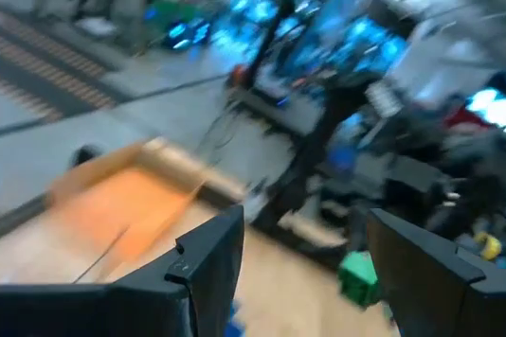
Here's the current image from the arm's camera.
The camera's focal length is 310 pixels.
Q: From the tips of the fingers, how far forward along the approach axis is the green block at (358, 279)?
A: about 0.14 meters
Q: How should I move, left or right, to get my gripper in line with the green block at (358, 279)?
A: right
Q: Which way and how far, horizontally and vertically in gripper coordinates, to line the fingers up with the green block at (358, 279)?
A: right: 0.06 meters, then down: 0.14 meters
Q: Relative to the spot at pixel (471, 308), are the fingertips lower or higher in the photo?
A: higher
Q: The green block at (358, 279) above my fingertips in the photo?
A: no
